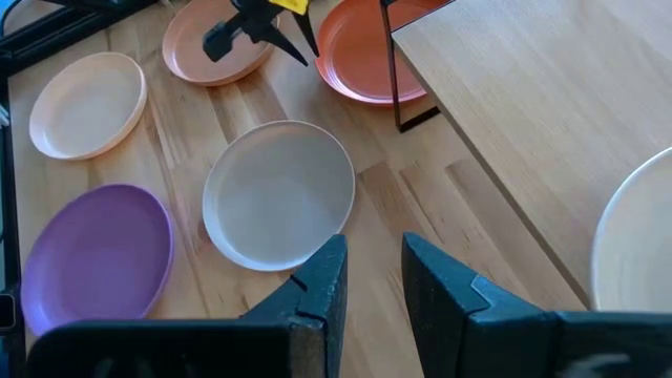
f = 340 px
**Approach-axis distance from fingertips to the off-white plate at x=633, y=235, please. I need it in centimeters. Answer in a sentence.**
The approach-axis offset between the TCP and the off-white plate at x=633, y=235 is 7.2 cm.

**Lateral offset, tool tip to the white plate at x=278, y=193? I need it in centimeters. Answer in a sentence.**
In the left-right direction, the white plate at x=278, y=193 is displaced from the claw by 9.0 cm to the left.

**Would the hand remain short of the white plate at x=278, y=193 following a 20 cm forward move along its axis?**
Yes

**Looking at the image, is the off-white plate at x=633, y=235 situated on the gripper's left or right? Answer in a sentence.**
To grasp the off-white plate at x=633, y=235, the jaws have to slide right.

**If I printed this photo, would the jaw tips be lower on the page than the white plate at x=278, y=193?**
Yes.

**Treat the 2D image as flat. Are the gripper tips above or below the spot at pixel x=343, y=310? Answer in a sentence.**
In the 2D image, the gripper tips are above the spot at pixel x=343, y=310.

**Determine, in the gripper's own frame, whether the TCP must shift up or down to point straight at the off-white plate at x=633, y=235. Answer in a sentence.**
In the tool frame, pointing straight at the off-white plate at x=633, y=235 requires the gripper to move down.

